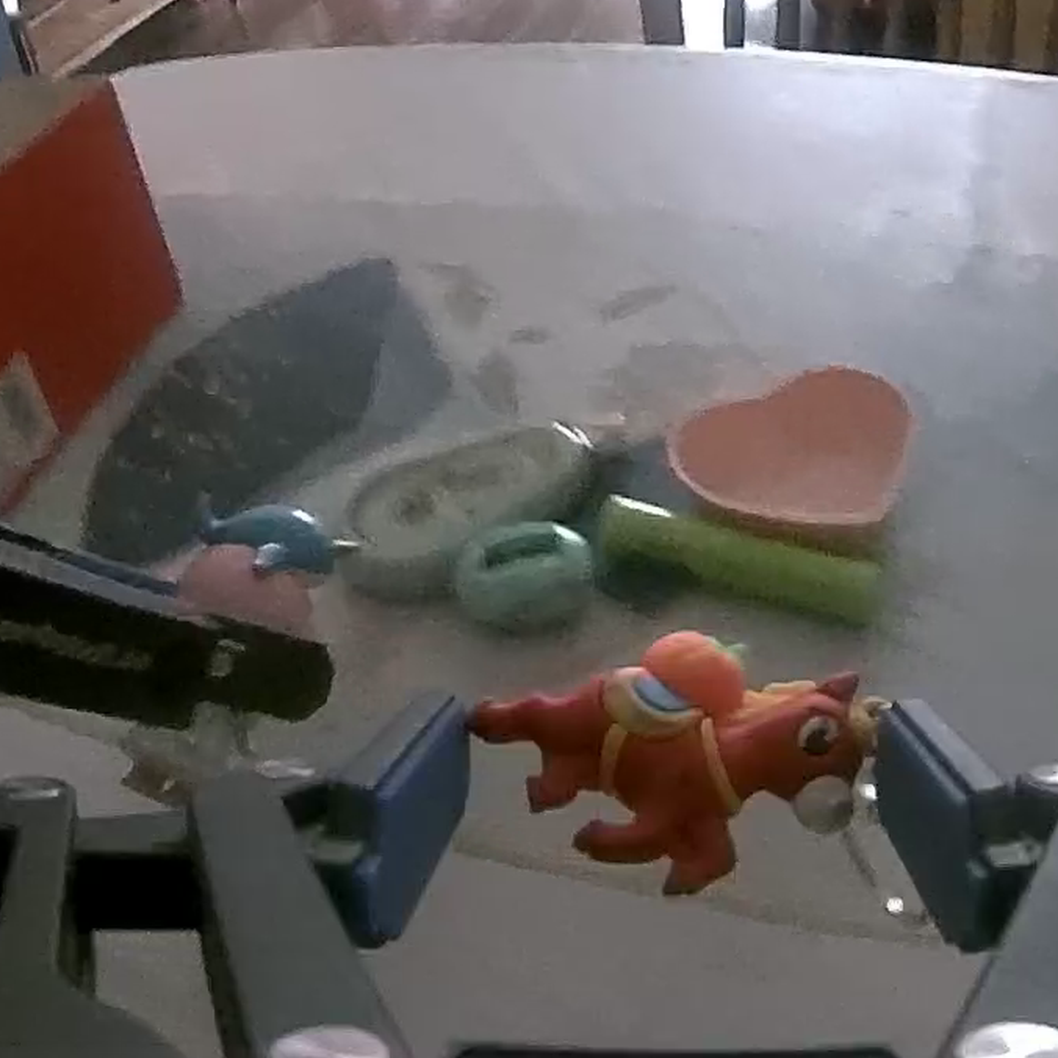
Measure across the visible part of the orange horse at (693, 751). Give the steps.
Real size ≈ 3.0 cm
Opposite edges: (654, 644), (735, 866)
Size in the image = sqrt((735 - 654)^2 + (866 - 644)^2) = 236 px
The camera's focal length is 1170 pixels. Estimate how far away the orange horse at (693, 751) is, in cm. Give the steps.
Distance from the camera = focal length * real size / size in the image = 1170 * 3.0 / 236 = 14.9 cm
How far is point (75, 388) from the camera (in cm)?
41.6
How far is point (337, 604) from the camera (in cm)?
34.1
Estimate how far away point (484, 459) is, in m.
0.364
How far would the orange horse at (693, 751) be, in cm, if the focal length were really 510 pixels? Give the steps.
Distance from the camera = focal length * real size / size in the image = 510 * 3.0 / 236 = 6.5 cm
